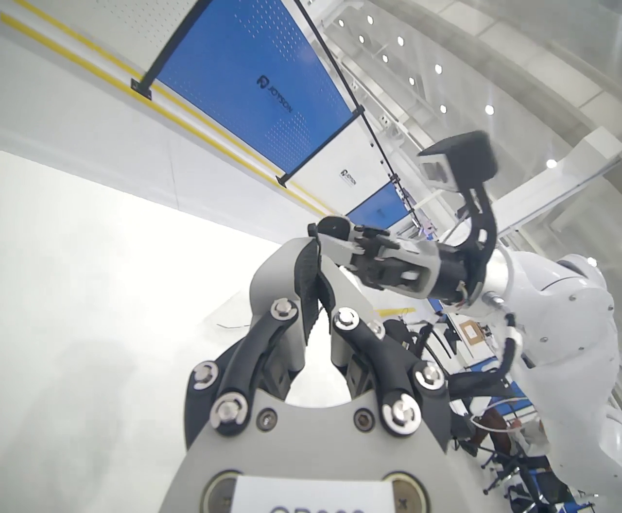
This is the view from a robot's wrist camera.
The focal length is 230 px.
**What depth does the camera see the spot at pixel (352,118) at?
(a) 44 feet
(b) 8 feet
(c) 14 feet
(d) 24 feet**
(b) 8 feet

**What depth does the camera see the spot at pixel (208,93) at?
(a) 6 feet
(b) 8 feet
(c) 19 feet
(d) 13 feet**
(a) 6 feet

**What depth does the camera see the spot at pixel (181,17) at?
(a) 4 feet
(b) 2 feet**
(a) 4 feet

